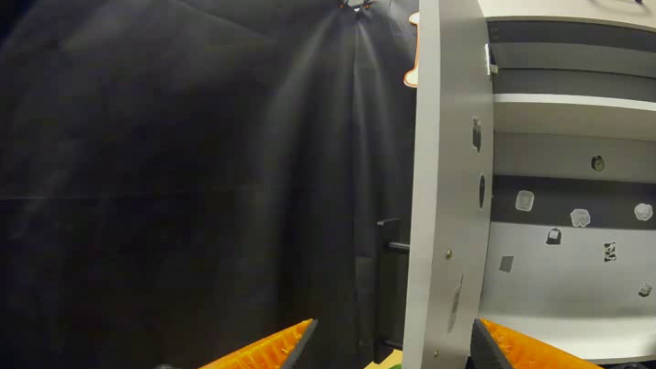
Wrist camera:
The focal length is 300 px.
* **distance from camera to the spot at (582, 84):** 456 millimetres
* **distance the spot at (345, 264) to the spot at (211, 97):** 727 millimetres
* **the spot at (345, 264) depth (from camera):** 974 millimetres
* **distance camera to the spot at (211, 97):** 677 millimetres
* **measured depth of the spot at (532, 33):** 377 millimetres
